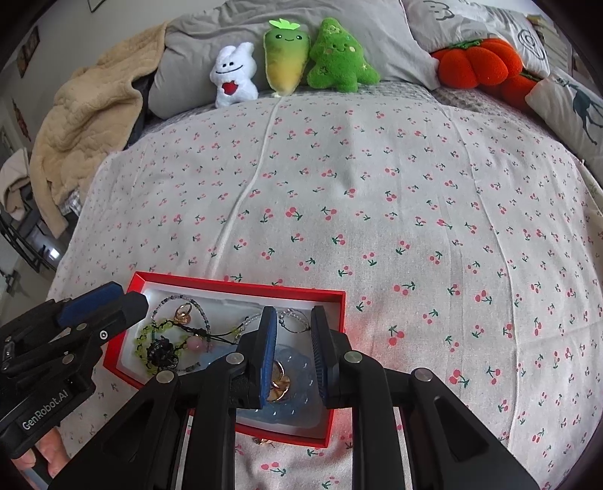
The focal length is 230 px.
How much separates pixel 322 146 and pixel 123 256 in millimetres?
327

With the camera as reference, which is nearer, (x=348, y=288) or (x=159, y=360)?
(x=159, y=360)

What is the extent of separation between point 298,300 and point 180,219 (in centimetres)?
21.3

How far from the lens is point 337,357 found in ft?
0.27

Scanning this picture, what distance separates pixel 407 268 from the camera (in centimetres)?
18.8

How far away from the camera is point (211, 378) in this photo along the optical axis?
6.7 cm

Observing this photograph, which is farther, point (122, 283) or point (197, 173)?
point (197, 173)

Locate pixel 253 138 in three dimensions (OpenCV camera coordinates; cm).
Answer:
(-6.6, -18.4, 33.0)

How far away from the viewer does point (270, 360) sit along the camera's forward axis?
0.280 ft

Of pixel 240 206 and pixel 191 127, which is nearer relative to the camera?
pixel 240 206

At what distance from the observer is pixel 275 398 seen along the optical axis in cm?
12.0

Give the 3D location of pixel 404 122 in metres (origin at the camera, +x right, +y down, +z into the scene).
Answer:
(0.162, -0.197, 0.275)

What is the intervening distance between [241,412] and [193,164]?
36.7cm

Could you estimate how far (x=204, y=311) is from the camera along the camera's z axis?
162 mm

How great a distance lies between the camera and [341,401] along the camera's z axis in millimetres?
67

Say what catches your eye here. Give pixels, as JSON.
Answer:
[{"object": "blue bracelet", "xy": [298, 362]}, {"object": "beige blanket", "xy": [87, 124]}]

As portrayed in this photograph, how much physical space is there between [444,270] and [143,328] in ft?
0.88

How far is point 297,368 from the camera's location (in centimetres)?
12.9
